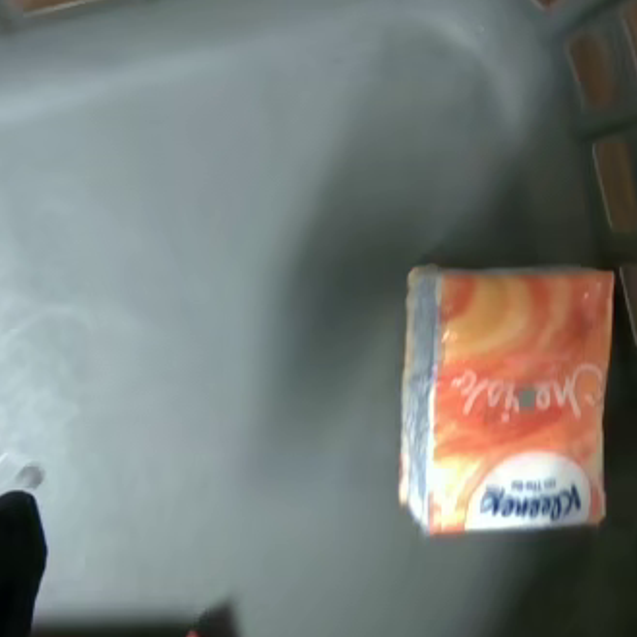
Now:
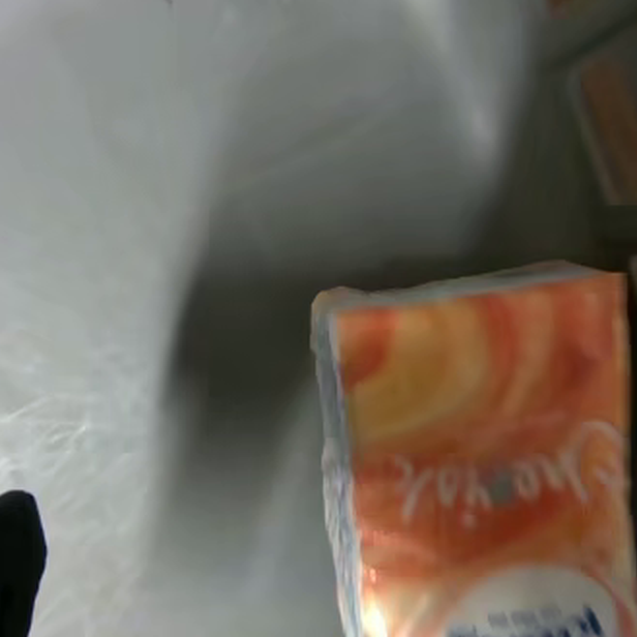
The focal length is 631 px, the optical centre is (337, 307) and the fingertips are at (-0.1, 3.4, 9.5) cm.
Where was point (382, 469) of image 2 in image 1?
[457, 377]
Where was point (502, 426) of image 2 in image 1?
[533, 359]
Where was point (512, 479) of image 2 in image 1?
[534, 394]
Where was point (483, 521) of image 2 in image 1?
[513, 419]
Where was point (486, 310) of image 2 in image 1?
[531, 284]
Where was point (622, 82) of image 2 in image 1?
[624, 156]
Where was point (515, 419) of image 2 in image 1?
[542, 355]
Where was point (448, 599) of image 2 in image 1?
[487, 468]
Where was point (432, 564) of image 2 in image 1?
[480, 443]
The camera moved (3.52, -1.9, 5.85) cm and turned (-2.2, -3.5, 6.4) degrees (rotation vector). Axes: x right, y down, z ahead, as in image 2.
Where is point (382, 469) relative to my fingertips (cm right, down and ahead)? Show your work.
Match in image 1: (457, 377)
Lens distortion: small
Without the rotation = (457, 377) rotated by (2.2, 3.5, -6.4) degrees = (503, 337)
Parallax in y = 337 − 469 = -132 px
Pixels from centre = 337 − 307 = 30 px
Depth = (focal length × move down − pixels from centre × move ahead) / parallax = (631 × (-1.9) − 30 × 5.85) / (-132) = (-1198.9 − 175.5) / (-132) = -1374.4 / (-132) = 10.4 cm
Right of the camera = (x − centre x) × depth / focal length = (382 − 337) × 10.4 / 631 = 0.7 cm
Down from the camera = (y − centre y) × depth / focal length = (469 − 307) × 10.4 / 631 = 2.7 cm
Offset = (right, down, depth) − fingertips = (0.7, 2.7, 10.4) − (-0.1, 3.4, 9.5) = (0.8, -0.7, 0.9) cm
If I closed now, would that point be between the fingertips? maybe
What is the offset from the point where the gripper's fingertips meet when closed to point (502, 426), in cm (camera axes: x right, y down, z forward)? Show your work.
Match in image 1: (533, 359)
Lens distortion: small
Without the rotation = (533, 359) rotated by (2.2, 3.5, -6.4) degrees = (579, 311)
Parallax in y = 311 − 426 = -115 px
Pixels from centre = 311 − 307 = 4 px
Depth = (focal length × move down − pixels from centre × move ahead) / parallax = (631 × (-1.9) − 4 × 5.85) / (-115) = (-1198.9 − 23.4) / (-115) = -1222.3 / (-115) = 10.6 cm
Right of the camera = (x − centre x) × depth / focal length = (502 − 337) × 10.6 / 631 = 2.8 cm
Down from the camera = (y − centre y) × depth / focal length = (426 − 307) × 10.6 / 631 = 2.0 cm
Offset = (right, down, depth) − fingertips = (2.8, 2.0, 10.6) − (-0.1, 3.4, 9.5) = (2.9, -1.4, 1.1) cm
If I closed now, would that point be between the fingertips? no
